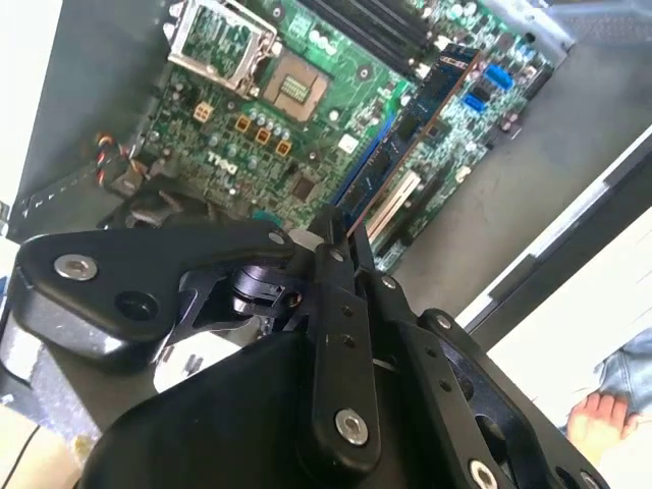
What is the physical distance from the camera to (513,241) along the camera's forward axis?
0.839ft

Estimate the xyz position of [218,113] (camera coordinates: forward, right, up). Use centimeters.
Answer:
(32.1, -8.5, 10.4)

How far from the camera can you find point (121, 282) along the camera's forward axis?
0.235ft

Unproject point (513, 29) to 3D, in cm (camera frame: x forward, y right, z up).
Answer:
(29.4, 13.9, 15.8)

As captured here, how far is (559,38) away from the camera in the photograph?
295mm

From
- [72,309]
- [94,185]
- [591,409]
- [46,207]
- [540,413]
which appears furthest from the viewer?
[591,409]

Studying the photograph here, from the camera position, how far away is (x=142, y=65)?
0.896 ft

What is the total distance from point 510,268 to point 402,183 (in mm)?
143

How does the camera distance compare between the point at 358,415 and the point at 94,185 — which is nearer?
the point at 358,415

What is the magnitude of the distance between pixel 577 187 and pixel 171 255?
0.231m

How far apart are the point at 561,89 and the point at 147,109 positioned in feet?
1.035

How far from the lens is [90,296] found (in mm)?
66

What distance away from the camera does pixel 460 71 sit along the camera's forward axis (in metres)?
0.128

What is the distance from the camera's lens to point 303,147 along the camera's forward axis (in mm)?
334

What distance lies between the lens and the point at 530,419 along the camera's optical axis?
0.089m

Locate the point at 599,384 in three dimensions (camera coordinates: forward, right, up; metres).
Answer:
(0.879, 0.605, -0.311)

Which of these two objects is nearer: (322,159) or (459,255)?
(459,255)

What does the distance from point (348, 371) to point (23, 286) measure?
2.21 inches

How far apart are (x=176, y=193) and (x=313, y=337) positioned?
0.777 ft

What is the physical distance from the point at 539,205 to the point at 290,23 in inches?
8.36

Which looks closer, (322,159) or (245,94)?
(245,94)

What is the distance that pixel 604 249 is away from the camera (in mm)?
195

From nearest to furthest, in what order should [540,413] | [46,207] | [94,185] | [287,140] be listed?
1. [540,413]
2. [46,207]
3. [94,185]
4. [287,140]
